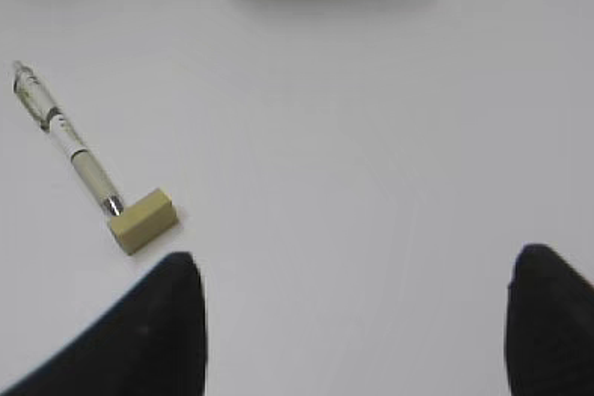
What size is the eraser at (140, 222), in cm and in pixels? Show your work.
Real size ≈ 3.2 cm
Edge pixels: (116, 240), (170, 202)
Size in the image = √((170 − 116)² + (240 − 202)²) = 66 px
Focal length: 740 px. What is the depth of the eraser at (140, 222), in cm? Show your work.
Depth = focal length × real size ÷ size in the image = 740 × 3.2 ÷ 66 = 35.9 cm
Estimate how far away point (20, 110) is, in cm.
43.6
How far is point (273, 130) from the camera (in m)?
0.429
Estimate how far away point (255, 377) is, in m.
0.341
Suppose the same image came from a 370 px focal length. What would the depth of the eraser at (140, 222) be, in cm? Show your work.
Depth = focal length × real size ÷ size in the image = 370 × 3.2 ÷ 66 = 17.9 cm
